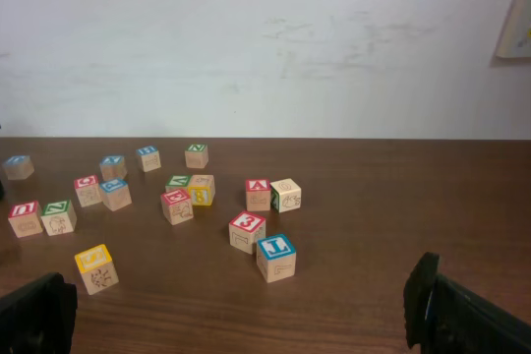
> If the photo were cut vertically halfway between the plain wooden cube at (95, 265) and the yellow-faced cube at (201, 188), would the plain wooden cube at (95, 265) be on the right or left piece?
left
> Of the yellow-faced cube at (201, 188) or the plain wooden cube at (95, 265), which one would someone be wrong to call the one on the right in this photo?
the plain wooden cube
